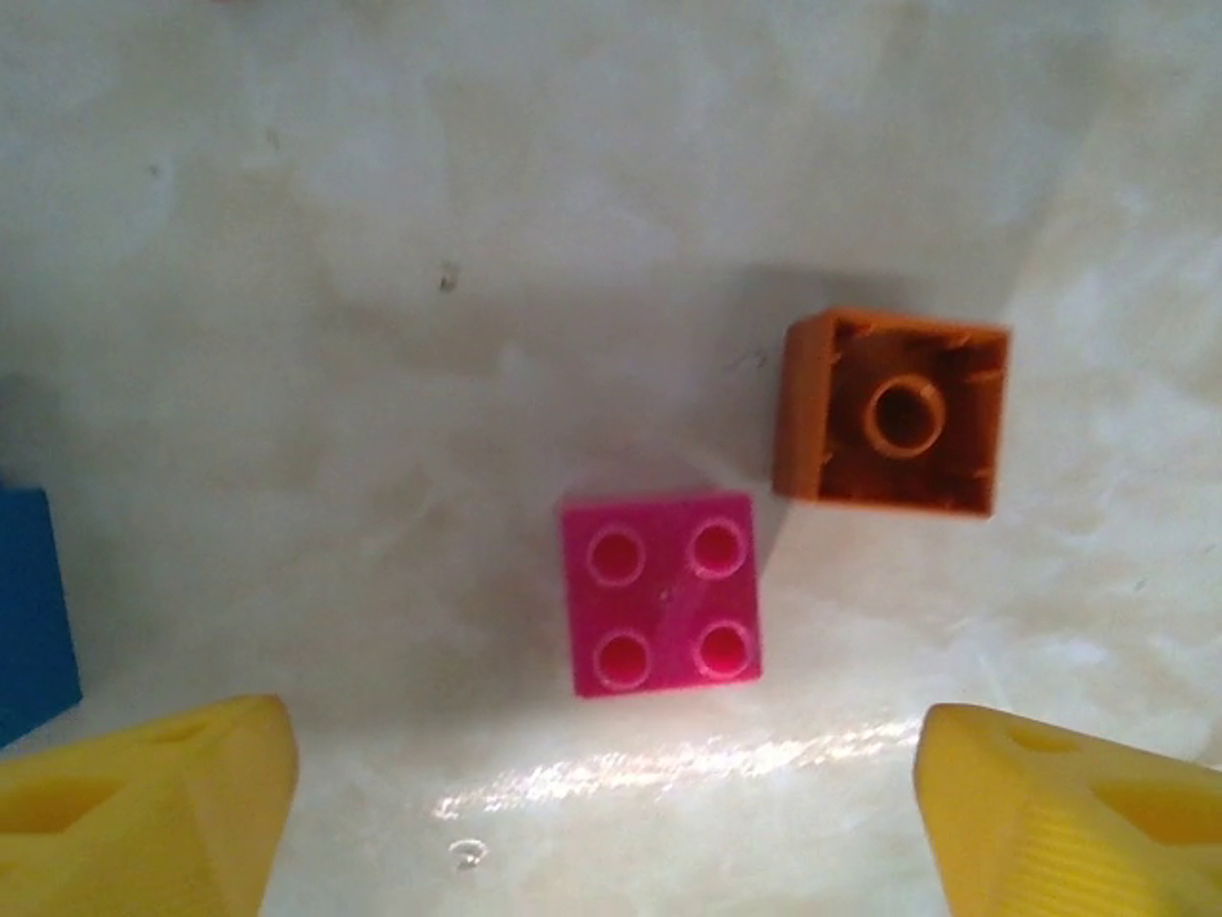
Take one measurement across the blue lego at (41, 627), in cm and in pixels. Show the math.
Actual size ≈ 3.8 cm
Endpoints: (41, 491), (41, 723)
Size in pixels = 723 - 491 = 232 px
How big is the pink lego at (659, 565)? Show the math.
Actual size ≈ 3.0 cm
Endpoints: (655, 499), (669, 688)
Size in pixels = √((669 - 655)² + (688 - 499)²) = 190 px
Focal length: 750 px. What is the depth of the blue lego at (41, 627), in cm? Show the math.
Depth = focal length × actual size / size in pixels = 750 × 3.8 / 232 = 12.3 cm
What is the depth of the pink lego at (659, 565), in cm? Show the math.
Depth = focal length × actual size / size in pixels = 750 × 3.0 / 190 = 11.8 cm
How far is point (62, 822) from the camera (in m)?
0.072
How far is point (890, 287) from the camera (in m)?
0.144
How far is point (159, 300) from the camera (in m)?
0.130
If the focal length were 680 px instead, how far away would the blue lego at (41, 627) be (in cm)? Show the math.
Depth = focal length × actual size / size in pixels = 680 × 3.8 / 232 = 11.1 cm
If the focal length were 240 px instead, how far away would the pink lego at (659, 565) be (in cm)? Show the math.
Depth = focal length × actual size / size in pixels = 240 × 3.0 / 190 = 3.8 cm
